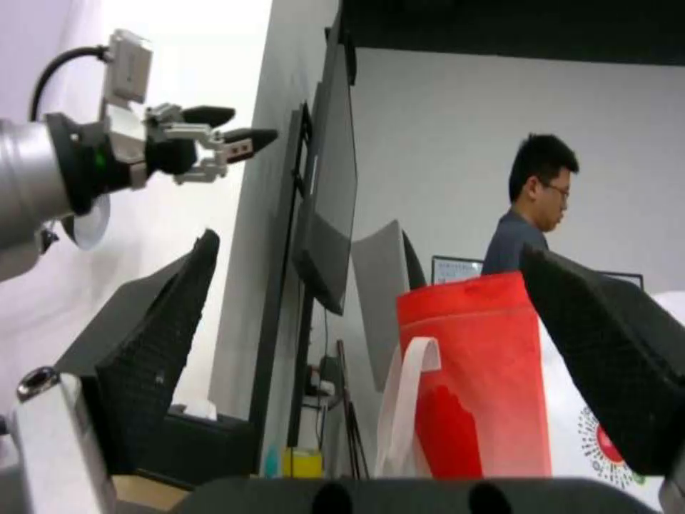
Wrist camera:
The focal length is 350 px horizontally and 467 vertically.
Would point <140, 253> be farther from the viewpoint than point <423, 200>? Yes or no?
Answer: No
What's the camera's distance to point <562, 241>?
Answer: Maybe 8.9 ft.
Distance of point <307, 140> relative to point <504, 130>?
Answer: That's roughly 8.1 ft.
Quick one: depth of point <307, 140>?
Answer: It's 3.8 ft away.
